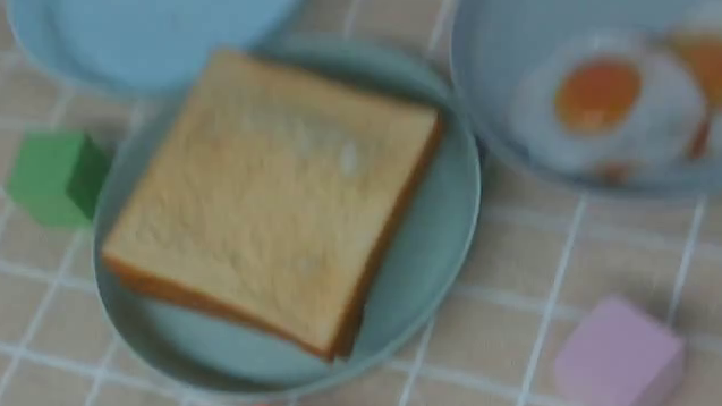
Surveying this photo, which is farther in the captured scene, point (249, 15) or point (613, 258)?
point (249, 15)

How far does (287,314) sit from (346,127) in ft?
0.291

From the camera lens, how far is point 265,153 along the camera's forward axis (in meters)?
0.456

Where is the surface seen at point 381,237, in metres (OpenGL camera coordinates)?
(0.009, -0.015, -0.437)

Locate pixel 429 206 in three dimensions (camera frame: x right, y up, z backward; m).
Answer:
(0.031, -0.002, -0.468)

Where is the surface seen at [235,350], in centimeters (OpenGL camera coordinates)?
(-5.7, -6.7, -45.9)

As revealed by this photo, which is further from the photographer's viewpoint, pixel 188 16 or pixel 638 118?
pixel 188 16

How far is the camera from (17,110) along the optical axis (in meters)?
0.574

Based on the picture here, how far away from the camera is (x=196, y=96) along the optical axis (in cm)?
47.6

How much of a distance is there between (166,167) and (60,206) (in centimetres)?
7.4

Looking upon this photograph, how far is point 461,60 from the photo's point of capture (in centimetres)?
48.7

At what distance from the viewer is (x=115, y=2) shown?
59.1cm

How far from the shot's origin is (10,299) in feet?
1.674

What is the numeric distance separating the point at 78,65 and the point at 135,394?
0.201 metres

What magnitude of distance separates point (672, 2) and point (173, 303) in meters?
0.268

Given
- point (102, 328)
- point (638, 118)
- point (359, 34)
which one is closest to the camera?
point (638, 118)

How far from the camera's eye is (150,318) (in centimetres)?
47.8

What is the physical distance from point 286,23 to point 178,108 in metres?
0.071

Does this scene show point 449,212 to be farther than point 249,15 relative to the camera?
No

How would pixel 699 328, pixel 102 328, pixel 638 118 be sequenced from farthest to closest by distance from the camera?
pixel 102 328 → pixel 638 118 → pixel 699 328

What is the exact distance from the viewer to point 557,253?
442mm

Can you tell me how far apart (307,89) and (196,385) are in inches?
5.51

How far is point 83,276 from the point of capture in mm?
506
